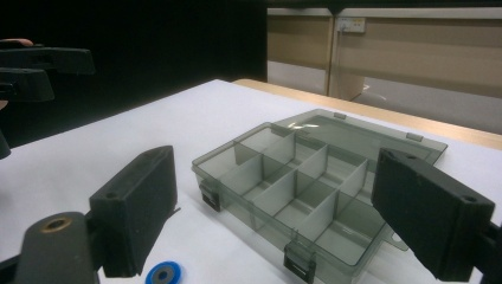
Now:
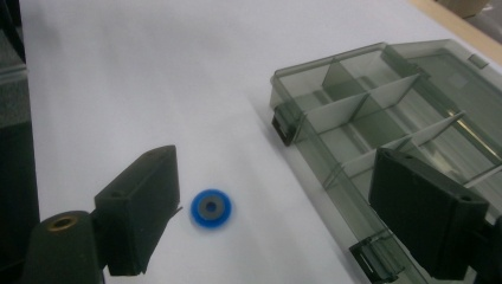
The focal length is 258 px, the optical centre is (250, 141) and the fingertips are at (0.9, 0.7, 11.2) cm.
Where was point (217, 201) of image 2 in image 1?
[168, 269]
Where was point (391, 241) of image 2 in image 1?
[300, 238]
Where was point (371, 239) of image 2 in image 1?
[288, 244]
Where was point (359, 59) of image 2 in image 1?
[255, 137]
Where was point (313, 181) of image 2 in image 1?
[245, 229]
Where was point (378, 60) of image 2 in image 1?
[271, 135]
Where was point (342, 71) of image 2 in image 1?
[246, 149]
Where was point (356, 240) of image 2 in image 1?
[283, 253]
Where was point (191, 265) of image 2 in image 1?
out of view
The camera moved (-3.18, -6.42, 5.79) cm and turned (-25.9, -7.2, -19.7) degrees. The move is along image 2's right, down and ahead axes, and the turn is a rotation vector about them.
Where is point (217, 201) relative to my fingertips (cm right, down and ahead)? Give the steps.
Match in image 1: (168, 269)
Lens distortion: small
Without the rotation = (168, 269) rotated by (25.9, 7.2, 19.7) degrees = (193, 118)
Disparity in y = 118 - 201 = -83 px
Pixels from centre = 118 - 141 = -23 px
Depth = (focal length * move down - pixels from centre * move ahead) / disparity = (258 * (-6.42) - (-23) * 5.79) / (-83) = (-1656.36 - (-133.17)) / (-83) = -1523.19 / (-83) = 18.4 cm
Right of the camera = (x - centre x) * depth / focal length = (217 - 250) * 18.4 / 258 = -2.4 cm
Down from the camera = (y - centre y) * depth / focal length = (201 - 141) * 18.4 / 258 = 4.3 cm
Offset = (right, down, depth) - fingertips = (-2.4, 4.3, 18.4) - (0.9, 0.7, 11.2) = (-3.3, 3.6, 7.2) cm
Between the fingers? no
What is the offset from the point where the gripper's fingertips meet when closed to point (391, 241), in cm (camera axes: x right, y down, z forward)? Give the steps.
Match in image 1: (300, 238)
Lens distortion: small
Without the rotation = (300, 238) rotated by (25.9, 7.2, 19.7) degrees = (315, 136)
Disparity in y = 136 - 241 = -105 px
Pixels from centre = 136 - 141 = -5 px
Depth = (focal length * move down - pixels from centre * move ahead) / disparity = (258 * (-6.42) - (-5) * 5.79) / (-105) = (-1656.36 - (-28.95)) / (-105) = -1627.41 / (-105) = 15.5 cm
Right of the camera = (x - centre x) * depth / focal length = (391 - 250) * 15.5 / 258 = 8.5 cm
Down from the camera = (y - centre y) * depth / focal length = (241 - 141) * 15.5 / 258 = 6.0 cm
Offset = (right, down, depth) - fingertips = (8.5, 6.0, 15.5) - (0.9, 0.7, 11.2) = (7.6, 5.3, 4.3) cm
Between the fingers? no
